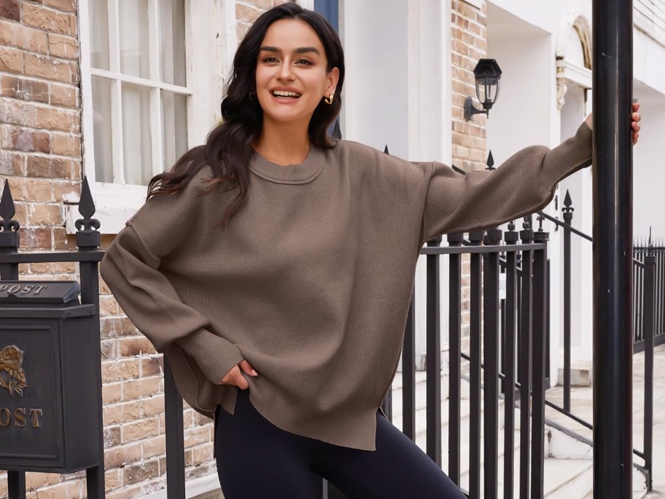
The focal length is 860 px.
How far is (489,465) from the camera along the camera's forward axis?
122 inches

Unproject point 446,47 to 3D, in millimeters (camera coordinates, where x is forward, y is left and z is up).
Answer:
(5926, -781, 1387)

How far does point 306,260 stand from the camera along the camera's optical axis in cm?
180

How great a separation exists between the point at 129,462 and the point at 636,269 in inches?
313

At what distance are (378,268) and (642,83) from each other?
10.1m

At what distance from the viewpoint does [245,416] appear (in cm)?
183

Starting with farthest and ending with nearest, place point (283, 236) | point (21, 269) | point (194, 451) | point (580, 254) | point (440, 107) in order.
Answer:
point (580, 254) > point (440, 107) > point (194, 451) > point (21, 269) > point (283, 236)

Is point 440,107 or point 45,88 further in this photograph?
point 440,107

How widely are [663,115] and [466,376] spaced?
832cm

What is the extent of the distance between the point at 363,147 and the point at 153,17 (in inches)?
92.5

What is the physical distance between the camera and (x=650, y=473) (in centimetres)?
505

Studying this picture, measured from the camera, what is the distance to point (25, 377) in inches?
76.2

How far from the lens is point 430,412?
112 inches

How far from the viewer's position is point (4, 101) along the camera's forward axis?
3203 mm

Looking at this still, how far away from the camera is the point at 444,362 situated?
18.6ft

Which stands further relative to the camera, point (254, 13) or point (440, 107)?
point (440, 107)

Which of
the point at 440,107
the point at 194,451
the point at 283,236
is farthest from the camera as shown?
the point at 440,107

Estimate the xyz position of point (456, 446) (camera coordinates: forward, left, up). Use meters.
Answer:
(2.93, -0.42, -0.67)

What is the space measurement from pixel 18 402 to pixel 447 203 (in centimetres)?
107

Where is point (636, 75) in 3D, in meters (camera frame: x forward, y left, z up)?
(10.52, -3.69, 2.12)

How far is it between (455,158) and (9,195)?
14.6ft

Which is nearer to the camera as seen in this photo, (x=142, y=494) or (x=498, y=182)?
(x=498, y=182)

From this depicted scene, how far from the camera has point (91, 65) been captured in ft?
12.2
